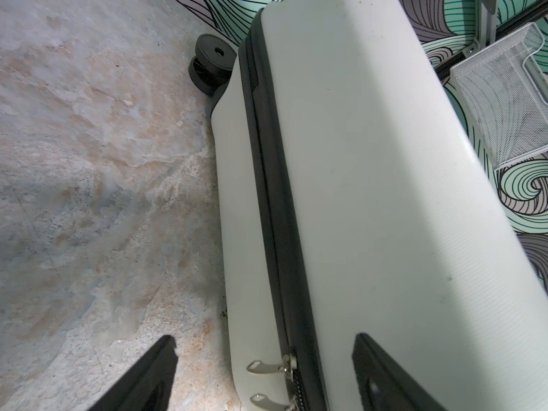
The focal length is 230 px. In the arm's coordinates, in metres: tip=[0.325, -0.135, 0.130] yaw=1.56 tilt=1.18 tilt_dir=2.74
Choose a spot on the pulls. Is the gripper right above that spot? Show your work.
Pulls: pixel (263, 367)
Spot straight below the gripper: (155, 349)
Gap right in the picture ≈ 0.055 m
Gap up in the picture ≈ -0.011 m
Picture right, in the arm's axes = (cos(yaw), sin(yaw)) = (cos(1.56), sin(1.56)) = (0.011, 1.000)
Picture up, in the arm's axes = (-sin(yaw), cos(yaw)) = (-1.000, 0.011)
Move = gap right × picture right + gap up × picture up = 0.055 × (0.011, 1.000) + (-0.011) × (-1.000, 0.011) = (0.012, 0.055) m
Goal = tip + move = (0.325, -0.135) + (0.012, 0.055) = (0.337, -0.080) m
Distance to move = √(0.012² + 0.055²) = 0.056 m
Lined up (within 0.02 m)? 0.056 ≥ 0.02, so no
